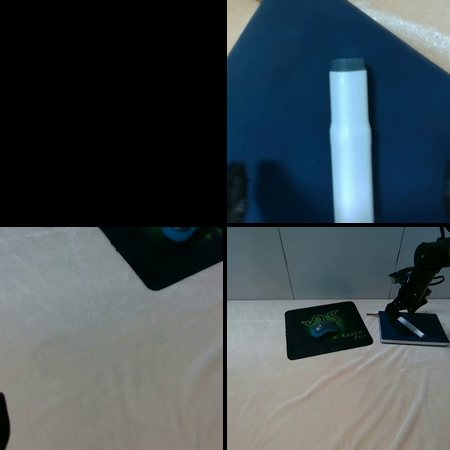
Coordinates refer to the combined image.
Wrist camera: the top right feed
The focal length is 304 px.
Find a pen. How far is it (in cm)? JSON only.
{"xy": [349, 143], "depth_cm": 13.6}
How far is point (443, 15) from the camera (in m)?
0.165
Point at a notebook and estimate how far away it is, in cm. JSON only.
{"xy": [275, 108], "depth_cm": 15.0}
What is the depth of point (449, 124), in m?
0.162
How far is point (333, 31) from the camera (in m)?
0.149
